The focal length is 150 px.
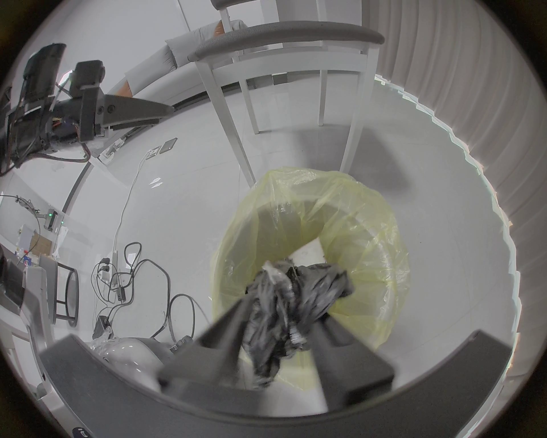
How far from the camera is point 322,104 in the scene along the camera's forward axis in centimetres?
56.3

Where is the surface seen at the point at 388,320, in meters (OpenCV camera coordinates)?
(0.133, 0.118, 0.123)

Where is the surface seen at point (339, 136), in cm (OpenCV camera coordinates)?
(31.1, -38.9, 60.8)

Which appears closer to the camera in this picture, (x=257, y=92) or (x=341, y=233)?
(x=341, y=233)

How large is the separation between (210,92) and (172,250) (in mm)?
509

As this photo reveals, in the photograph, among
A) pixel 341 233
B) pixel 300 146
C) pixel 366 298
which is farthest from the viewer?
pixel 300 146

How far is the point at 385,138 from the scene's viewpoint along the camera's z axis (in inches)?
22.52

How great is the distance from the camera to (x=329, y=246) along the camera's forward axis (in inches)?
9.10

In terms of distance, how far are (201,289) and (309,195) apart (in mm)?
417

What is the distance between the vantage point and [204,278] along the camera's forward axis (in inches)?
16.28

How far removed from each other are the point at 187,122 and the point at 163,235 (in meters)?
1.020

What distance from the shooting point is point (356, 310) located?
0.156 m

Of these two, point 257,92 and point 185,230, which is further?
point 257,92

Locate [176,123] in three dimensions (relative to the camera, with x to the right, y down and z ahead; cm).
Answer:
(-88.3, -86.4, 104.3)

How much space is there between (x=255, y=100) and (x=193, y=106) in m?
0.748

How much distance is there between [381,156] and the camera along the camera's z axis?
0.523m

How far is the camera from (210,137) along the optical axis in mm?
778

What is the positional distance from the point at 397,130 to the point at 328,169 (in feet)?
1.889

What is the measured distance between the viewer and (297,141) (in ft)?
2.053

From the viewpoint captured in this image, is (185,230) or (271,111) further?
(271,111)

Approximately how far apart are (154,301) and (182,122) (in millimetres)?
1349

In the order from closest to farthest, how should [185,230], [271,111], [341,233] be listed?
[341,233], [185,230], [271,111]

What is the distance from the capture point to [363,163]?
518mm
